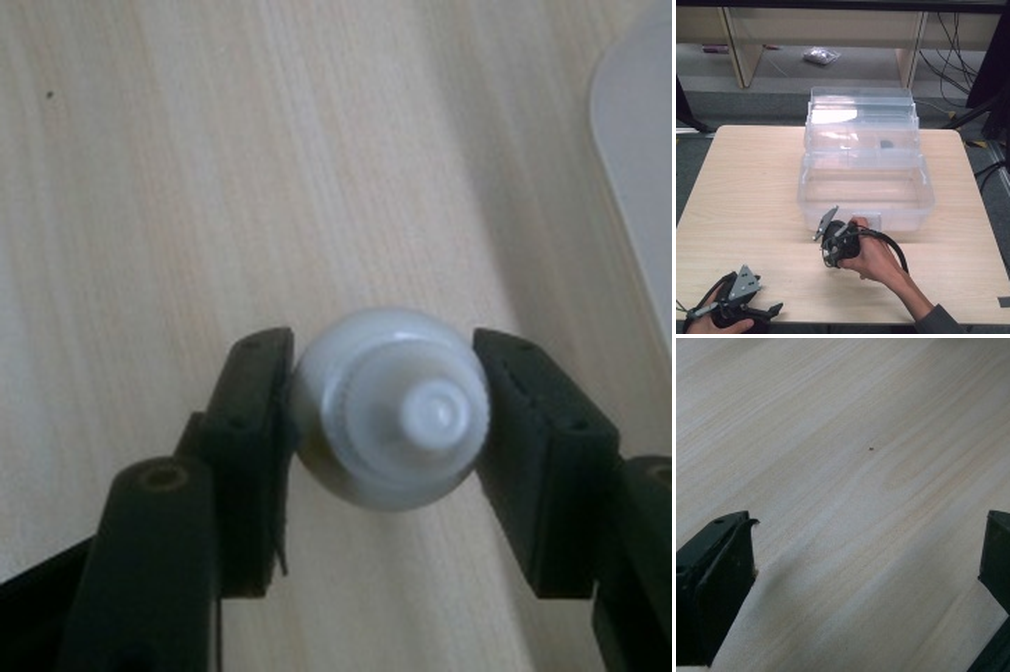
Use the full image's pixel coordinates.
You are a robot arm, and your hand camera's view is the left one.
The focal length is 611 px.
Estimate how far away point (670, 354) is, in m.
0.15
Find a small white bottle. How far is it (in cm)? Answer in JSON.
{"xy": [393, 410], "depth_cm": 7.7}
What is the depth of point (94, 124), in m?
0.15
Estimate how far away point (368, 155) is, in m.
0.15
